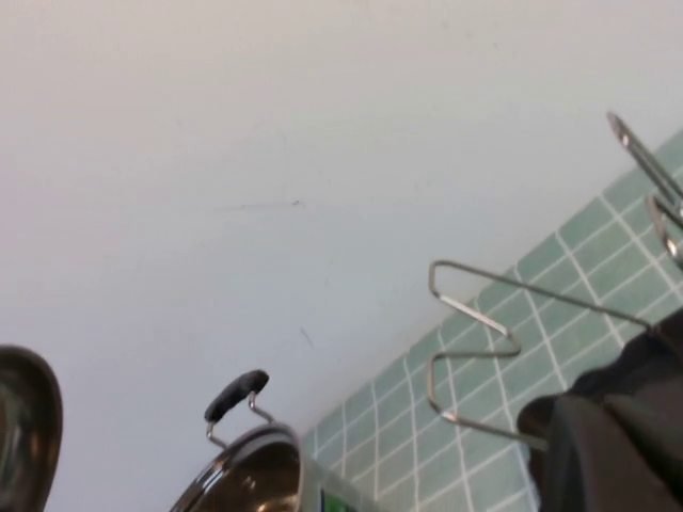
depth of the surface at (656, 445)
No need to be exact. 10 cm
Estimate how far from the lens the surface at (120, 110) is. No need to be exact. 55 cm
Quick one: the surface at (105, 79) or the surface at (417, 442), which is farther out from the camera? the surface at (417, 442)
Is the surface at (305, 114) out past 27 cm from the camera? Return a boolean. true
